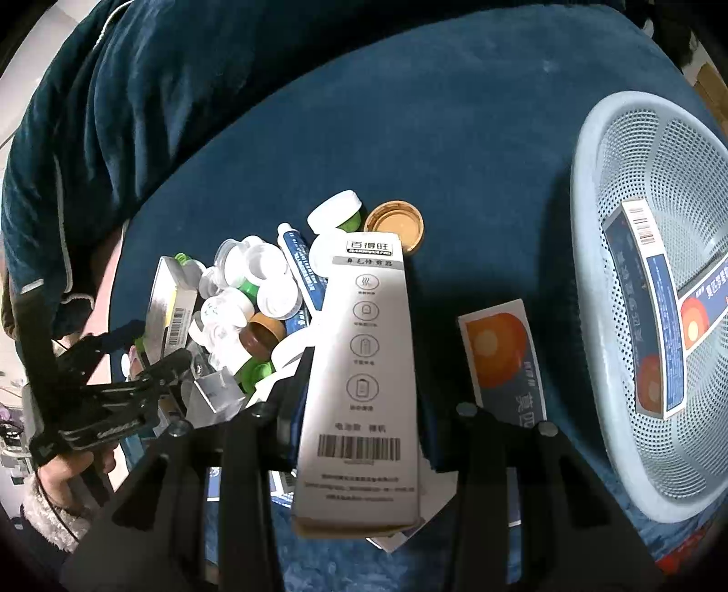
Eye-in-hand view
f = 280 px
| camera depth of the barcode at [359, 448] | 74 millimetres |
| distance camera to the surface at [386, 267] | 137 millimetres |
| more distant: the surface at [238, 351] or the surface at [187, 264] | The surface at [187, 264] |
| closer to camera (the surface at [469, 363] vs the surface at [201, 307]) | The surface at [469, 363] |
| the surface at [457, 332] observed depth | 165 millimetres |
| the surface at [486, 219] depth value | 173 millimetres |
| distance between the barcode at [359, 448] and the surface at [486, 219] | 163 millimetres |
